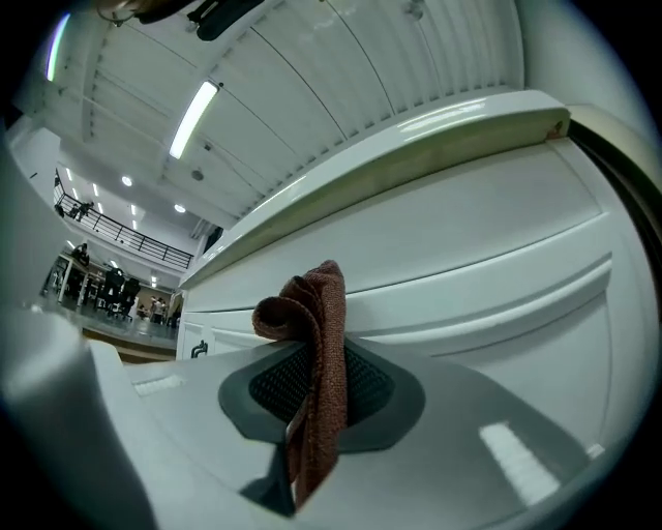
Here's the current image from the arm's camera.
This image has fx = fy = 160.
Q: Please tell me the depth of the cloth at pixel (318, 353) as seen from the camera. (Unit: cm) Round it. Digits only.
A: 9
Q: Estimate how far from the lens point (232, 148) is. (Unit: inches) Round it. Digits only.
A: 70
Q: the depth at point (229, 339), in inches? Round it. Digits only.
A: 9
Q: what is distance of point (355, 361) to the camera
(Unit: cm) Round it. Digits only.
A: 8
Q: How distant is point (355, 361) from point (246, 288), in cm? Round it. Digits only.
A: 21
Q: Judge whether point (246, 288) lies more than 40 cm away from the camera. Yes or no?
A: no
